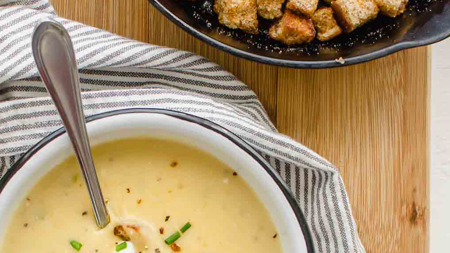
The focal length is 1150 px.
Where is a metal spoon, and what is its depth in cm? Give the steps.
Pixel: (68, 102)
Edge pixels: (45, 20), (104, 225)
Size in pixels = sqrt((104 - 45)^2 + (225 - 20)^2) = 213 px
Actual size ≈ 9.4 cm
Depth = focal length * actual size / size in pixels = 1150 * 9.4 / 213 = 50.8 cm
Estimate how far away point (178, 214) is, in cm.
53.7
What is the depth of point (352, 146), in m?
0.613
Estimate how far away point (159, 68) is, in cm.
58.5
